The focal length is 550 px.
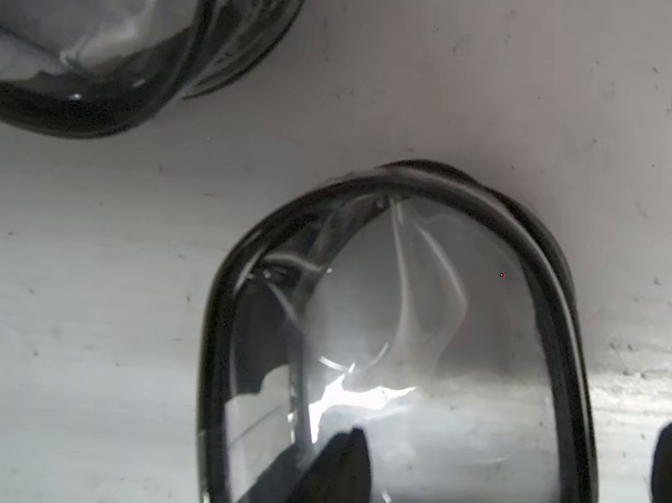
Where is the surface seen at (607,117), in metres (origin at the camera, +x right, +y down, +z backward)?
(0.065, -0.030, -0.120)

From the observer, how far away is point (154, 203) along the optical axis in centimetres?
15.7

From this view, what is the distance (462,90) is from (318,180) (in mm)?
42

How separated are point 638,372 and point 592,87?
0.069 meters

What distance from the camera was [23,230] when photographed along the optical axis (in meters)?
0.167

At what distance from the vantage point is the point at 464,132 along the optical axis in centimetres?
13.1

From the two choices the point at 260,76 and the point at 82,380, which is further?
the point at 82,380

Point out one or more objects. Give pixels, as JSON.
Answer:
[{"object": "clear-lidded black case", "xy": [398, 387]}]

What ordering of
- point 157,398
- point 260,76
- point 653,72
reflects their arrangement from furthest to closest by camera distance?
point 157,398 → point 260,76 → point 653,72

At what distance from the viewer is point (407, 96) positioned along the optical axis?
5.25 inches

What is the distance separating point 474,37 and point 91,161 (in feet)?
0.324

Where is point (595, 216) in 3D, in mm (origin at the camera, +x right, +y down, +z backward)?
(63, -7, -126)

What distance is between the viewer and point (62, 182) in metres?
0.162

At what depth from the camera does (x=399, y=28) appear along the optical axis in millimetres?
130

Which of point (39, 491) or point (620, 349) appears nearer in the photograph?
point (620, 349)

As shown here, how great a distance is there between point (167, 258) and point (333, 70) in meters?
0.061

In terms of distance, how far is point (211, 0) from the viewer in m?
0.102

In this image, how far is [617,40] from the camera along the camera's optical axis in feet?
0.379
